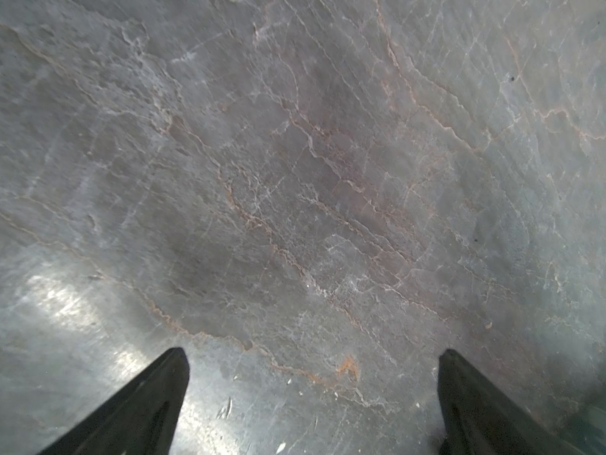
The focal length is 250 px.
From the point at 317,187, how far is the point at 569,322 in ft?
1.05

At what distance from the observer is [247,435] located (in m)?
0.15

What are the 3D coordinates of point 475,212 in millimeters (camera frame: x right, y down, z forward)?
(140, -12, 202)

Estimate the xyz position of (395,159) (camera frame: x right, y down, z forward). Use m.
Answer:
(0.063, -0.044, 0.170)

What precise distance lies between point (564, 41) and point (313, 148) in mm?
283

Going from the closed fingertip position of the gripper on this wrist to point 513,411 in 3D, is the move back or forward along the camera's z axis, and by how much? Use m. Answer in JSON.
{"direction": "back", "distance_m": 0.030}

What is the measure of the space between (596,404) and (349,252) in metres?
0.38

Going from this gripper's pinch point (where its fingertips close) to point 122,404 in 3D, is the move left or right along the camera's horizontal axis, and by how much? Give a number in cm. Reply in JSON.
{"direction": "left", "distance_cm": 5.0}

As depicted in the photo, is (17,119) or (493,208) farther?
(493,208)

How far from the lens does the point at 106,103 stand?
4.44 inches

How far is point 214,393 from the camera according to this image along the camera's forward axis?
0.455 feet

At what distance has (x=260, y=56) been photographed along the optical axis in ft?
0.44

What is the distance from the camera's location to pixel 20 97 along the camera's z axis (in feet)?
0.34

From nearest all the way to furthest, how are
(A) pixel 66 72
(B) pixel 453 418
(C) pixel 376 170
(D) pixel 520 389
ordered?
1. (B) pixel 453 418
2. (A) pixel 66 72
3. (C) pixel 376 170
4. (D) pixel 520 389

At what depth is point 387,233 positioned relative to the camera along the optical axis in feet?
0.56

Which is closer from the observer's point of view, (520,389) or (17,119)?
(17,119)

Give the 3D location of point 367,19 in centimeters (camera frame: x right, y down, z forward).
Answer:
(4.1, -12.2, 15.6)

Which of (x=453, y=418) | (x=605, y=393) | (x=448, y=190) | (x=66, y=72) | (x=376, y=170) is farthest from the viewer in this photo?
(x=605, y=393)

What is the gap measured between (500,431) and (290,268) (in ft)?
0.34

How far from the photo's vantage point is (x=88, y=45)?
10.9 centimetres

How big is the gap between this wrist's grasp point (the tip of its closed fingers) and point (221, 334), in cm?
6.2

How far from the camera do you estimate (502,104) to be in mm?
206

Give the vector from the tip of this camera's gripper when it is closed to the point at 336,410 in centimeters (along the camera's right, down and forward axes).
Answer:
(2.0, 6.3, 7.1)

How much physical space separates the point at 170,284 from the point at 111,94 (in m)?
0.09

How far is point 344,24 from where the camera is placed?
0.15m

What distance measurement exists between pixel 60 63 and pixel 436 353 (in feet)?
0.89

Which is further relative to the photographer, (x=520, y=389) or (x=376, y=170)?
(x=520, y=389)
